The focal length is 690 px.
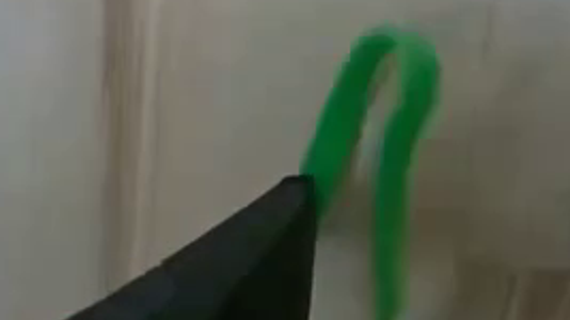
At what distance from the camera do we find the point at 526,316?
102 millimetres

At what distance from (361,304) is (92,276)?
0.042 meters

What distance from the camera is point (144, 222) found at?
11.2 centimetres

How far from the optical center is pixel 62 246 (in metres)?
0.115

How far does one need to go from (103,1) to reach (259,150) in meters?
0.033

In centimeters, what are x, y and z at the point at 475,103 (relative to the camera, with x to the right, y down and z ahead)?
(2.8, -0.8, 9.8)

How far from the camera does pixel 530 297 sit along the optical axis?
3.98 inches

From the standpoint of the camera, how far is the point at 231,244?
0.276 feet

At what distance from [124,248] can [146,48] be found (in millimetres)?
31

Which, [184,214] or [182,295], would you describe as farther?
[184,214]

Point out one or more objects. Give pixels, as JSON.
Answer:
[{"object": "green rubber band", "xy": [374, 152]}]

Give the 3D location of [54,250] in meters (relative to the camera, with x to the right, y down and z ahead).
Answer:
(-0.035, 0.014, 0.116)

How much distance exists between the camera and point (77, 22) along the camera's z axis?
0.109 metres

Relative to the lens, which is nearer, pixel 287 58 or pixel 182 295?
pixel 182 295

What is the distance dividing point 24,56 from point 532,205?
80mm

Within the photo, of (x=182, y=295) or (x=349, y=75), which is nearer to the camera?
(x=182, y=295)

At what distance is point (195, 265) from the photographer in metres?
0.079

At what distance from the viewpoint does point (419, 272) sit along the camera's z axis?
0.341 ft
